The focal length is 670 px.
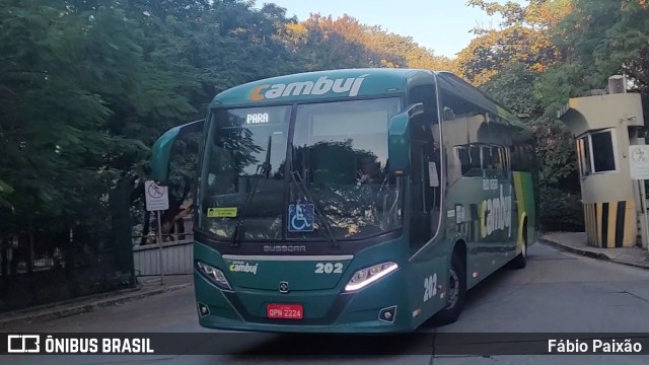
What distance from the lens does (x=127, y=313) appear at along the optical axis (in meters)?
13.1

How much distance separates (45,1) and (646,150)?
13.2 metres

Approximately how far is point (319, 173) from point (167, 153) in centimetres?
187

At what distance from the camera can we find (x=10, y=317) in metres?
12.1

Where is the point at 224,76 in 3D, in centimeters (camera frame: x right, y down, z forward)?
(-296, -314, 1991)

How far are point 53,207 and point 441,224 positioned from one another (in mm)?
7085

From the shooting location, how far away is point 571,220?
30.2 meters

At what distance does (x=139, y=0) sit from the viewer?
1952cm

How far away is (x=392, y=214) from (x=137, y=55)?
6555mm

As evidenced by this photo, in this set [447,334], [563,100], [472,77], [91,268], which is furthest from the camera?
[472,77]

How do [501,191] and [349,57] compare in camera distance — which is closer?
[501,191]

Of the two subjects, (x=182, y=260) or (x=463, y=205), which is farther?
(x=182, y=260)

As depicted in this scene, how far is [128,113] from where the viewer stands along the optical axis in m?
16.0

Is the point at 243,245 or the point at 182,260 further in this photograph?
the point at 182,260

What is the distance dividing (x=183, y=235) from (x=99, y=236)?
6.54 meters

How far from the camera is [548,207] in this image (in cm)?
3091

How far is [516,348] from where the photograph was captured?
7.75 meters

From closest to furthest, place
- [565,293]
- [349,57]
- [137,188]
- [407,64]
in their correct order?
1. [565,293]
2. [137,188]
3. [349,57]
4. [407,64]

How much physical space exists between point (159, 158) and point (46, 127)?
3702mm

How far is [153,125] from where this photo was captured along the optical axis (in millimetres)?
16984

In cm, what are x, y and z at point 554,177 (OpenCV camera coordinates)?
(1042, -21, 3052)

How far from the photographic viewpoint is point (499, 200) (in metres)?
12.4

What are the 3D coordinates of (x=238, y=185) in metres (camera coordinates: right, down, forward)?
(-0.97, 0.03, 7.63)
